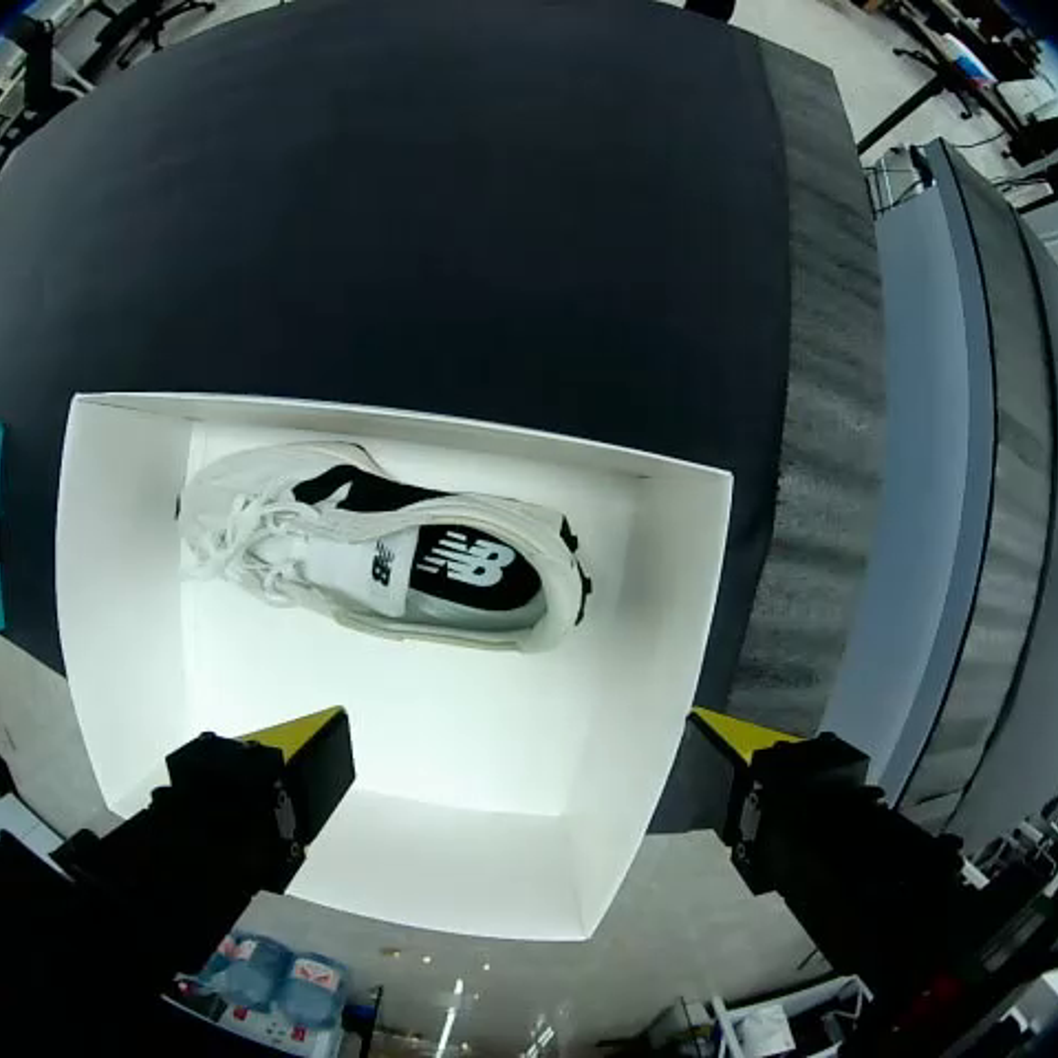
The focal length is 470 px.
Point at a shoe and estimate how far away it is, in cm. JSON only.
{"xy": [311, 527], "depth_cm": 24.2}
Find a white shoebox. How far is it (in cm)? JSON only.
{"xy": [492, 816], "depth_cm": 35.0}
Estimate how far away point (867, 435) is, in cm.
33.2
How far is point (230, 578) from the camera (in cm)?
24.0
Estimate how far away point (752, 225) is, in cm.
30.6
